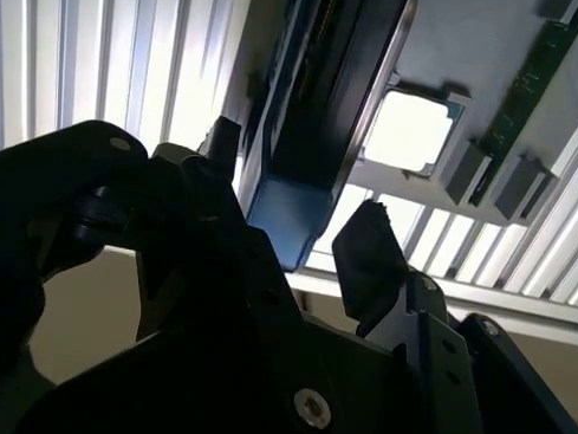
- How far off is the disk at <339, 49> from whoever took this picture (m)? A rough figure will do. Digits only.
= 0.11
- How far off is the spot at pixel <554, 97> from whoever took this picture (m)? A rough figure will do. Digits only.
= 0.27
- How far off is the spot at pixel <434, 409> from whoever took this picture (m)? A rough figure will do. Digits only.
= 0.07
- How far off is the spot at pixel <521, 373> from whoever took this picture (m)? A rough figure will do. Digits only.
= 0.10
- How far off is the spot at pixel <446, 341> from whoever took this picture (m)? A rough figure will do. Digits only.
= 0.09
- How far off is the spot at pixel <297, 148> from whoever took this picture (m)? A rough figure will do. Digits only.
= 0.13
